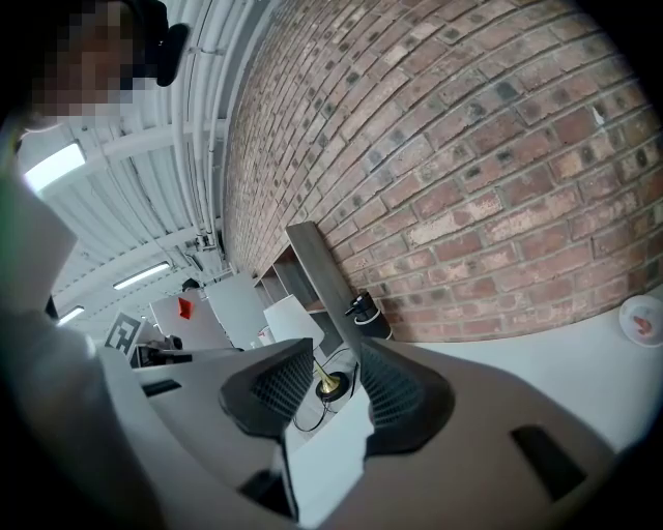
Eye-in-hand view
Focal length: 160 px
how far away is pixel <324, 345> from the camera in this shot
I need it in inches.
About 28.7 inches.
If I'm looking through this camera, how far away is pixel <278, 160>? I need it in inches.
About 25.0 inches.
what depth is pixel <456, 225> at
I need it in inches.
About 11.5 inches.
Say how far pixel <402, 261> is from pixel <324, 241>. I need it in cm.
About 31.4 centimeters.
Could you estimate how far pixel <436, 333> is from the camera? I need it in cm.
About 41.6 centimeters.
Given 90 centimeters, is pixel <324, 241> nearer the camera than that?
Yes.
